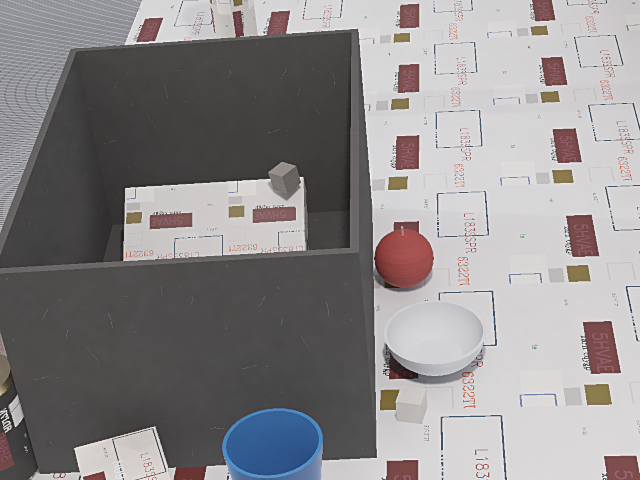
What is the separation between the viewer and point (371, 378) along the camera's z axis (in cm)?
117.3

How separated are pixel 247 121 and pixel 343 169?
11.9 cm

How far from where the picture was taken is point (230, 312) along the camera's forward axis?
1.103 metres

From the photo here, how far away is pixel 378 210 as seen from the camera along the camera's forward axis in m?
1.514

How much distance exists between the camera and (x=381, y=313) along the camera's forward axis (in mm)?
1359

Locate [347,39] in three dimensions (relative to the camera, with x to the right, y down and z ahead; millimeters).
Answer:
(28, -206, 1395)

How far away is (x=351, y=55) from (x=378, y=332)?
0.275 m

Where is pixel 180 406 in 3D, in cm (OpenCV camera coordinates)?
(-11.9, 14.2, 116.1)

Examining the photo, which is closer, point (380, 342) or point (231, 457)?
point (231, 457)

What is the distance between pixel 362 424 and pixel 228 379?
123 mm

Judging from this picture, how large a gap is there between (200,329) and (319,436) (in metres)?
0.134

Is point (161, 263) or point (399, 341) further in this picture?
point (399, 341)

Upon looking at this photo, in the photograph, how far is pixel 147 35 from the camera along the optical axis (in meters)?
1.940

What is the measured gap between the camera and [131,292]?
109.4 centimetres

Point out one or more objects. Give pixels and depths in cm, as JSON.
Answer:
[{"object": "box", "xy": [213, 220], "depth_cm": 140.8}, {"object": "bowl", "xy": [435, 337], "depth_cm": 131.3}]

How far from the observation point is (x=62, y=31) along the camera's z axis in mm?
4139

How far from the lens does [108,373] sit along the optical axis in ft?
3.748

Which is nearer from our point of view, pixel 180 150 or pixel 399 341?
pixel 399 341
